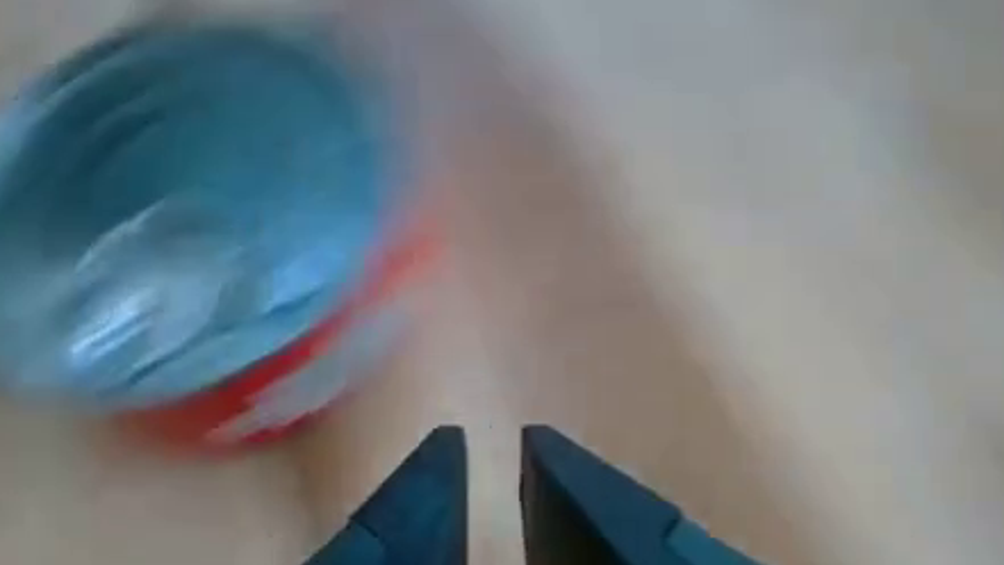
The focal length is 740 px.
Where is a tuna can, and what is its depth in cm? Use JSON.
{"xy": [183, 244], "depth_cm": 13.0}
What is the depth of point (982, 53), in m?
0.161
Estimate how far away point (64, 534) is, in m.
0.136
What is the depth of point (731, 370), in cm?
13.5
